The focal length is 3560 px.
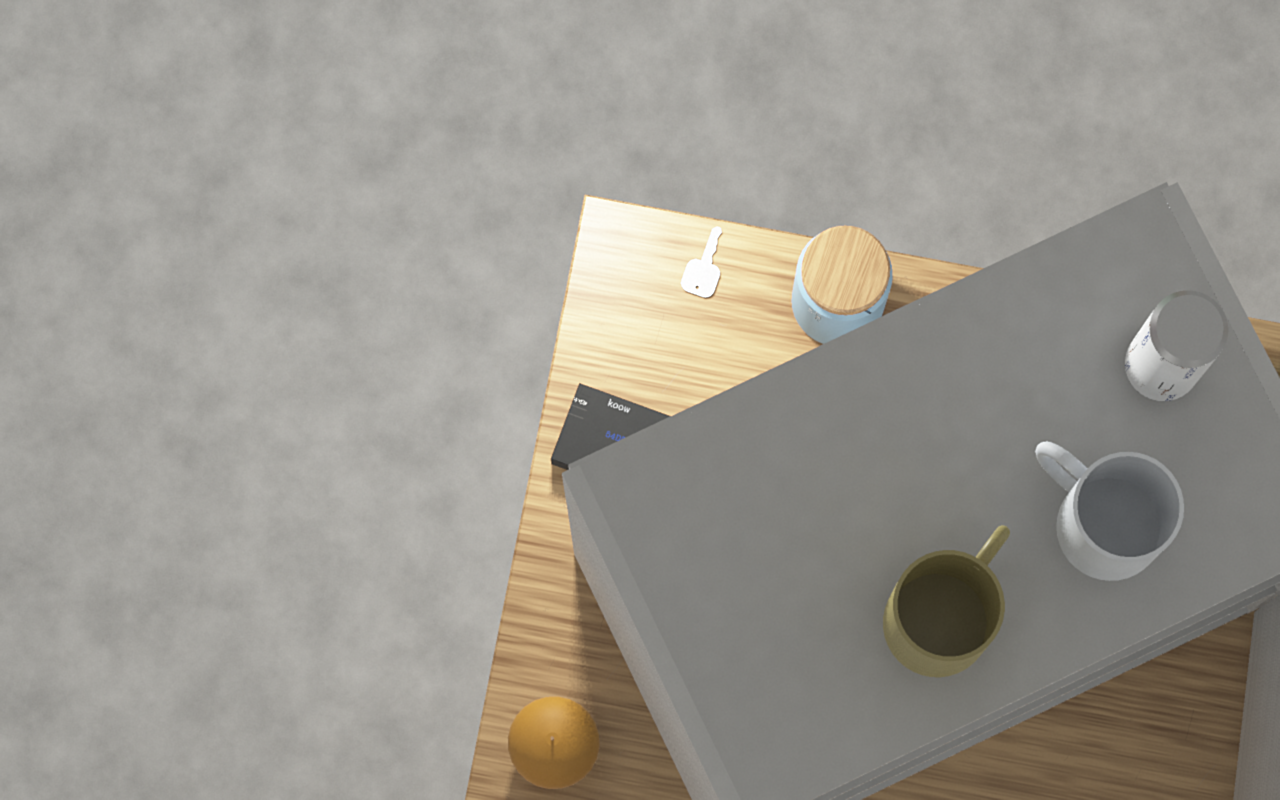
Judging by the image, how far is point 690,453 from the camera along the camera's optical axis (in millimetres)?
2510

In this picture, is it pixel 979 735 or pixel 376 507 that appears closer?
pixel 979 735

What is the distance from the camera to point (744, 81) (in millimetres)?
3852

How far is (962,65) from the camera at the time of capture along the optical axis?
151.76 inches

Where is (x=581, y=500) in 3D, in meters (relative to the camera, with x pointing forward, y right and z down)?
(2.504, -0.041, 0.071)

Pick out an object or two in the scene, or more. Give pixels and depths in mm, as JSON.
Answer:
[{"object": "jar", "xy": [840, 282], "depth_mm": 2824}, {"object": "key", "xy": [703, 270], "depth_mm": 2955}]

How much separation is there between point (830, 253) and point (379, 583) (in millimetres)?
1066

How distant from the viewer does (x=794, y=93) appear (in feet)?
12.630

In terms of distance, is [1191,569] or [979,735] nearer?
[1191,569]

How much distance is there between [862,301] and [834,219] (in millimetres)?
1011

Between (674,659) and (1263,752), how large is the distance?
21.33 inches

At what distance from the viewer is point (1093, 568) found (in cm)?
245.9

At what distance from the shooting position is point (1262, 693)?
2803 mm

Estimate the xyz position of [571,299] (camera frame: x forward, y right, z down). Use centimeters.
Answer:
(295.4, -5.7, -8.3)

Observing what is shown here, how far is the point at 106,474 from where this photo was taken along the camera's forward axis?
12.390ft

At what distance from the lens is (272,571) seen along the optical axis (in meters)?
3.757

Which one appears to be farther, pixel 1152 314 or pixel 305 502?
pixel 305 502

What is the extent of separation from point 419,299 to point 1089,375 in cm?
140.7
